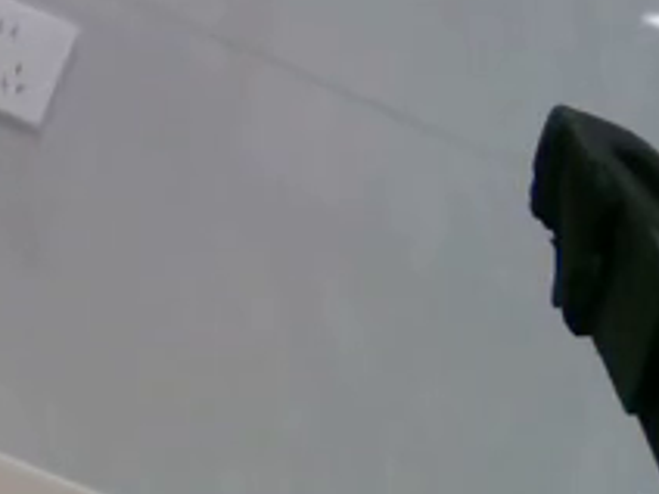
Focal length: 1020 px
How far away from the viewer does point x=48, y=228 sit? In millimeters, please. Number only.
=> 812
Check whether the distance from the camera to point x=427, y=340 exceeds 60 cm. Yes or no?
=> Yes.
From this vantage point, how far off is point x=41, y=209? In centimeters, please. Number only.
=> 80.7
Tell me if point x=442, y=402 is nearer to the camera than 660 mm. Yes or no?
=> No.
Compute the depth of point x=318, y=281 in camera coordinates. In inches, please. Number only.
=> 34.4
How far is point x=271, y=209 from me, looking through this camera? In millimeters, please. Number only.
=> 848
